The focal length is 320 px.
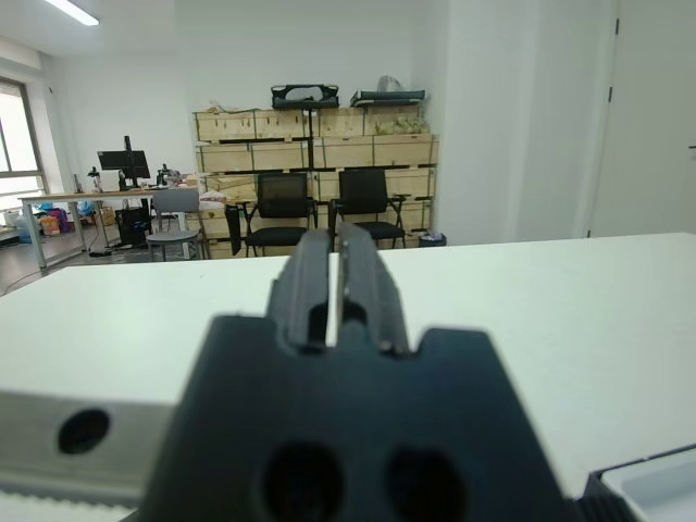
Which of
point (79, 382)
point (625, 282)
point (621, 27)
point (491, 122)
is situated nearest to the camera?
point (79, 382)

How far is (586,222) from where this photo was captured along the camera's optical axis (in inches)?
93.88

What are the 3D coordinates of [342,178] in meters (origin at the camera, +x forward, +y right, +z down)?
(2.836, 0.088, -0.745)

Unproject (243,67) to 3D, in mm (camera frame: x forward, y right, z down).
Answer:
(3342, -930, -2040)

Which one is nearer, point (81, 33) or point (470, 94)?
point (470, 94)

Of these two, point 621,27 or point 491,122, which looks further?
point 491,122

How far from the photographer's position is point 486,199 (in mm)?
2719

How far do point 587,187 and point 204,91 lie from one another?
360.0 cm

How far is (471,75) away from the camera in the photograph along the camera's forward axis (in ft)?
8.408

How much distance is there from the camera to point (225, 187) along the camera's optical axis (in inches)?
124.27

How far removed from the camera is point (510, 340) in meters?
0.342

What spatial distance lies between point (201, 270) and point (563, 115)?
2.775 m

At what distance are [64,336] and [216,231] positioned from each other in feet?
8.481

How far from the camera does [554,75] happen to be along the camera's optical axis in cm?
228.6

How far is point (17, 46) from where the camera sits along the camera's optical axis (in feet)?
12.388

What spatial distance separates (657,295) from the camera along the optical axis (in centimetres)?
43.2

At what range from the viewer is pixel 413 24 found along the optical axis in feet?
10.760

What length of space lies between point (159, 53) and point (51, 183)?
2.386 metres

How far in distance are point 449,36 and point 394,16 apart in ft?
3.501

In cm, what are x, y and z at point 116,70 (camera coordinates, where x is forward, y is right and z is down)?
(379.5, -258.3, -231.7)

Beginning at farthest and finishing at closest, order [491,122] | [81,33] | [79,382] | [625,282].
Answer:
[81,33], [491,122], [625,282], [79,382]

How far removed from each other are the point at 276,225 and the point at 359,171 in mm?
897
